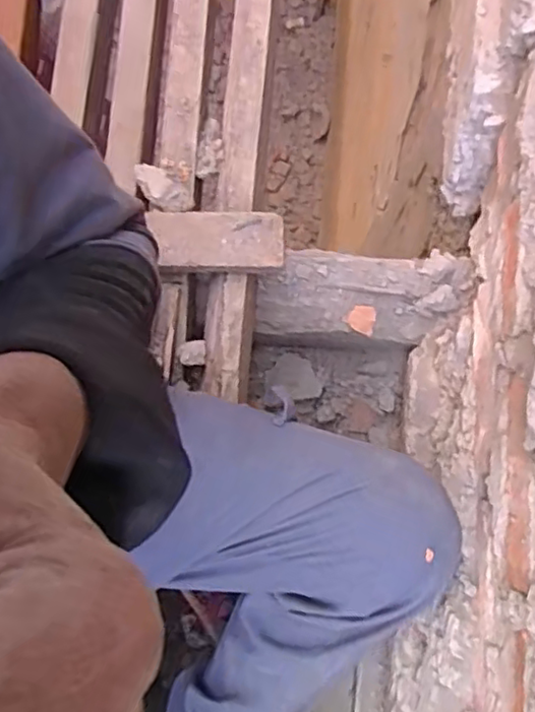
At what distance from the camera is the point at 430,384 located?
0.715m

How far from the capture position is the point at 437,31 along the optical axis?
124.3 centimetres

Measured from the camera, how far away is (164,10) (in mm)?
748

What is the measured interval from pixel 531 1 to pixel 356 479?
1.470 ft

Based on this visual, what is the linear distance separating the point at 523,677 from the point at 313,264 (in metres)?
0.445

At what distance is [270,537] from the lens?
53.3cm

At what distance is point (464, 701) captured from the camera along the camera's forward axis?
0.590 metres

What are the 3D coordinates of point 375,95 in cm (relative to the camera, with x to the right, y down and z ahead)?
(29.5, -70.9, 176.5)

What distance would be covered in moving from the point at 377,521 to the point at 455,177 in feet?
1.304

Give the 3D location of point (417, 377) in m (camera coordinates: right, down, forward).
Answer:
(0.168, 0.024, 0.729)

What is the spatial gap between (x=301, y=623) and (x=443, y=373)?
0.293 m

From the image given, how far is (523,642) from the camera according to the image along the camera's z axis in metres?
0.515

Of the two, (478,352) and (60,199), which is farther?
(478,352)

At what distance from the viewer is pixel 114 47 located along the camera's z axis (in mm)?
739

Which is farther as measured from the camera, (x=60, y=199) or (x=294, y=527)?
(x=294, y=527)

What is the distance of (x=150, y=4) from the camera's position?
74.9 cm

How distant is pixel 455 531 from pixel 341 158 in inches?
63.33

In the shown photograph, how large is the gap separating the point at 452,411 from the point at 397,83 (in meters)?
1.199

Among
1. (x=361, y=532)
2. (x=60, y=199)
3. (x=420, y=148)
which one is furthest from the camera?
(x=420, y=148)

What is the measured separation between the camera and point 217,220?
0.663 meters

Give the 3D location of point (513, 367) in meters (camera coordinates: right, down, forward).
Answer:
(0.209, 0.010, 0.552)

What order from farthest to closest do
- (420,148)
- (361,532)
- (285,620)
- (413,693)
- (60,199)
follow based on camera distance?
(420,148)
(413,693)
(285,620)
(361,532)
(60,199)

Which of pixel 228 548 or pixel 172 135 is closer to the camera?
pixel 228 548
